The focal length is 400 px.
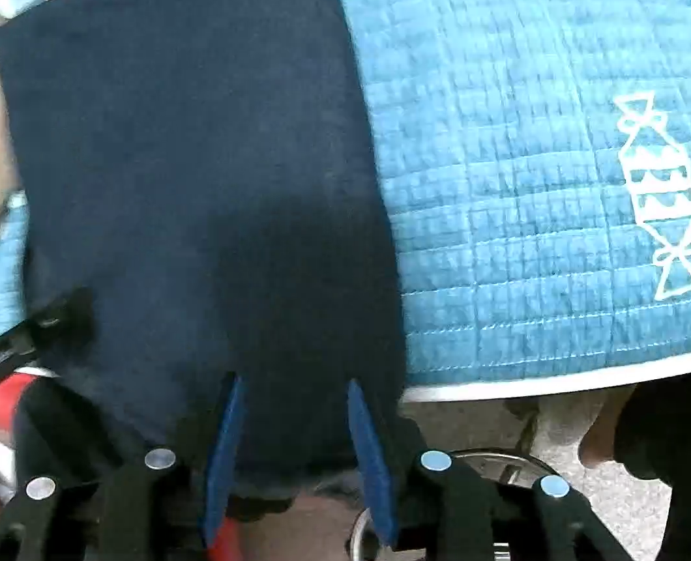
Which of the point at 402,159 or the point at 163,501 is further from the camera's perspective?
the point at 402,159

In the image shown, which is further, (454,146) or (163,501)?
(454,146)

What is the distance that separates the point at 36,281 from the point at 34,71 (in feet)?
0.52

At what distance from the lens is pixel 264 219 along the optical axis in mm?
183

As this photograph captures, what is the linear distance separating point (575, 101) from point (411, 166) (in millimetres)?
96

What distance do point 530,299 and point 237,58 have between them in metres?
0.19

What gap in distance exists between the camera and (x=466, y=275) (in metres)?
0.18

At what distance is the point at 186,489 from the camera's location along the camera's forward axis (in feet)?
0.23

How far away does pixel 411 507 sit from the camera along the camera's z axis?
0.07 metres

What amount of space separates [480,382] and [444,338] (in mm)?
27

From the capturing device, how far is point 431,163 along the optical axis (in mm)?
188

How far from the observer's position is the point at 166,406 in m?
0.19

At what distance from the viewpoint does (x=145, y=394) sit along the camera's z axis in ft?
0.65

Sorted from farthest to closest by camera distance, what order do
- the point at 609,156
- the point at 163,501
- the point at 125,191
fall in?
the point at 125,191, the point at 609,156, the point at 163,501

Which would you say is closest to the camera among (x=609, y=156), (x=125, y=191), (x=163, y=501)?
(x=163, y=501)

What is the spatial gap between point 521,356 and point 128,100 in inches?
10.22

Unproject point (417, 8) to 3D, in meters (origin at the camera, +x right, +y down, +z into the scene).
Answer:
(0.048, -0.158, 0.193)

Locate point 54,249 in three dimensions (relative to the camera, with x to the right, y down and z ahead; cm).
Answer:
(-19.2, -2.1, 21.5)

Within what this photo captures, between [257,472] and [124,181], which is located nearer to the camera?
[257,472]

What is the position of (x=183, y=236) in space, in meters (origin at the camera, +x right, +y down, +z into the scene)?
(-0.083, -0.023, 0.193)

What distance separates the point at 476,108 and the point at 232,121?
125 millimetres

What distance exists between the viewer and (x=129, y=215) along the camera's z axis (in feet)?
0.66

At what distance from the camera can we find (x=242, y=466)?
17.6 centimetres
